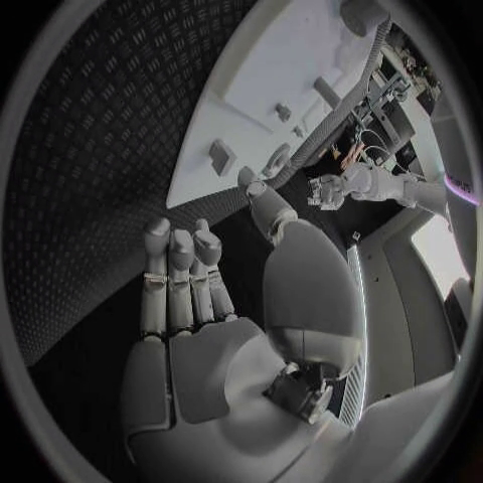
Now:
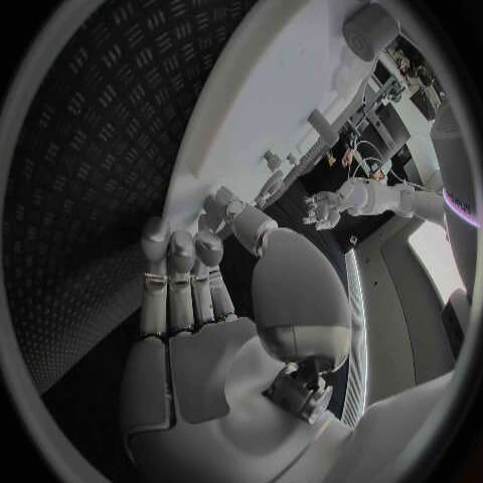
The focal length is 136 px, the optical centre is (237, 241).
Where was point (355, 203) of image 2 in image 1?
[359, 187]
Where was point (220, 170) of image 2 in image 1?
[240, 103]
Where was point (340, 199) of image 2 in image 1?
[344, 182]
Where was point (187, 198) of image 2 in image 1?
[206, 133]
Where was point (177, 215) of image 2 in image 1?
[194, 151]
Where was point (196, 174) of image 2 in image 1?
[222, 95]
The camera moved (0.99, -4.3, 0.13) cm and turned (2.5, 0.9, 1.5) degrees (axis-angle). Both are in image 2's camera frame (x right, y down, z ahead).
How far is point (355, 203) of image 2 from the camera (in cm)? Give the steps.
In image 1: (359, 187)
Lens distortion: too large to triangulate
Depth ≈ 34.8 cm
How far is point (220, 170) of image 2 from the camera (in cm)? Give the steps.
In image 1: (240, 103)
Lens distortion: too large to triangulate
Depth ≈ 8.6 cm
